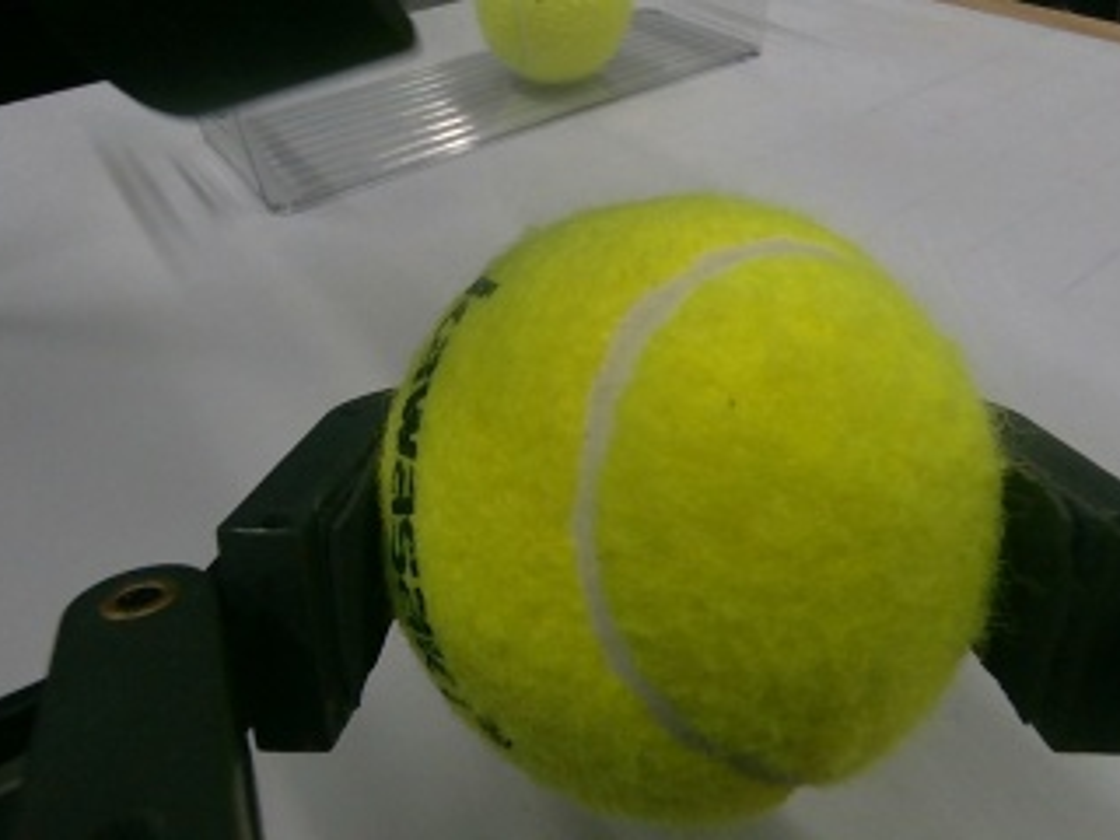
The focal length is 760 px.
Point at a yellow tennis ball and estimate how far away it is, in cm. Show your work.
Position in the image: (551, 36)
Opposite edges: (488, 42), (617, 42)
Span in the image = 617 − 488 = 129 px
Real span ≈ 5.5 cm
Depth = focal length × real span ÷ span in the image = 760 × 5.5 ÷ 129 = 32.4 cm
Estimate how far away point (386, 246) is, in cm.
25.2
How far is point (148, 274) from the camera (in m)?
0.243
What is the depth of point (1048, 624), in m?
0.072
